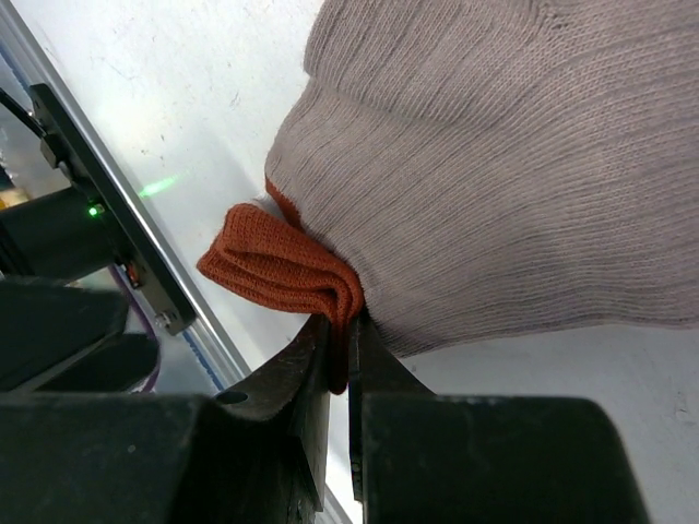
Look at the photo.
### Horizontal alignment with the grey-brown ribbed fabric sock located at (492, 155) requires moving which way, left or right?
Easy: right.

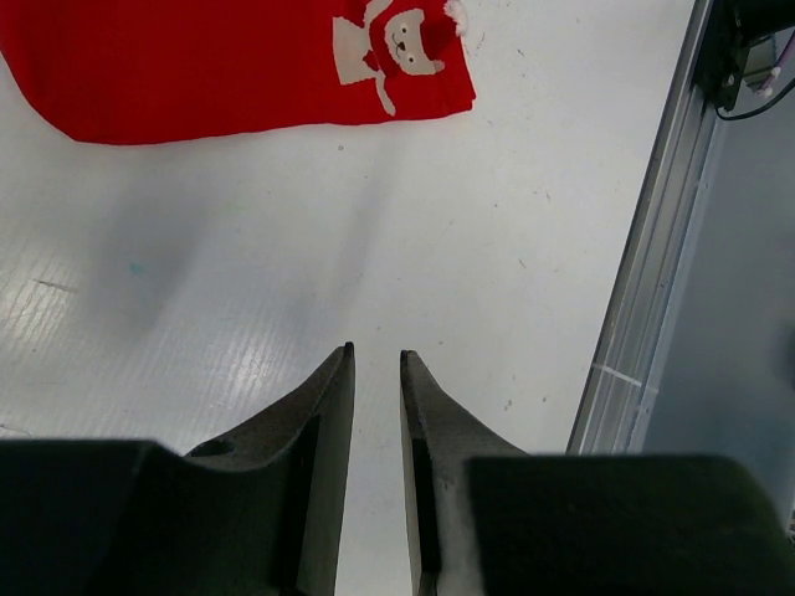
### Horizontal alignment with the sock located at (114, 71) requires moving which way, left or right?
Easy: left.

